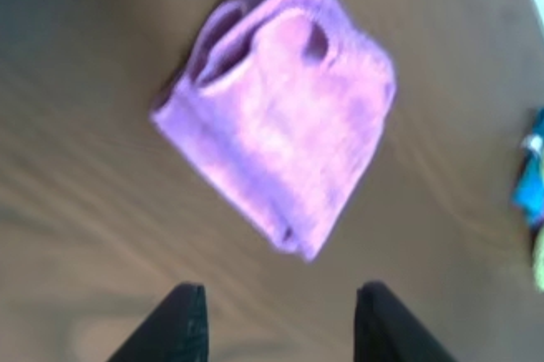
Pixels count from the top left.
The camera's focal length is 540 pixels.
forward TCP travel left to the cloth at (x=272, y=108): 0.19 m
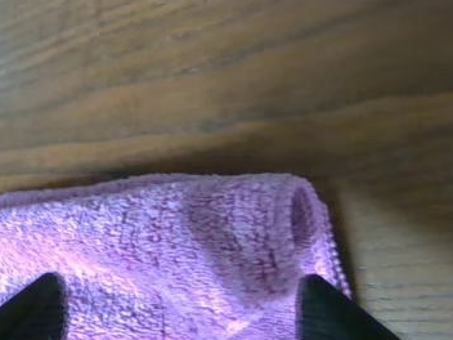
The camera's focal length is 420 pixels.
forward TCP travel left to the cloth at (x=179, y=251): 0.03 m
